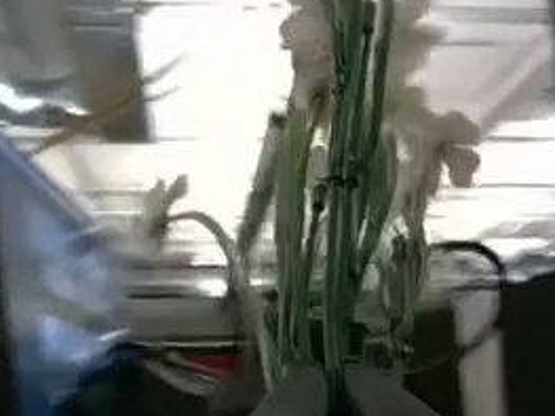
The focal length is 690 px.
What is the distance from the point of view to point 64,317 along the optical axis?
0.971 meters

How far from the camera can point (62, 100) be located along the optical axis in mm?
3783

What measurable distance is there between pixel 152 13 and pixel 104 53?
0.373 m

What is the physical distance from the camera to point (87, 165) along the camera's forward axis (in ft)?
13.494

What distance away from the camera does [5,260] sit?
0.816 metres

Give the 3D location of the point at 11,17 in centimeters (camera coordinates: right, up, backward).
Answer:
(-128.0, 90.5, -334.1)

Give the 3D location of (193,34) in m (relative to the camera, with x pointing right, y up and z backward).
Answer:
(-0.420, 0.845, -3.452)

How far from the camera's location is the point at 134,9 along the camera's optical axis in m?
3.321

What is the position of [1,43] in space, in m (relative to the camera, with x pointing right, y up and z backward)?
(-1.390, 0.819, -3.480)

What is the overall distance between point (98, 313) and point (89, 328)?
0.188 ft

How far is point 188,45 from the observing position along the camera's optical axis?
350.5 centimetres

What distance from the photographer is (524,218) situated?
4.289 metres

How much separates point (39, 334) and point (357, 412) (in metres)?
0.850

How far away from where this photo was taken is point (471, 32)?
3.626m

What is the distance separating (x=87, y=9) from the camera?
3318mm

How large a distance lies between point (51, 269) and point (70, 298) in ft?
0.228
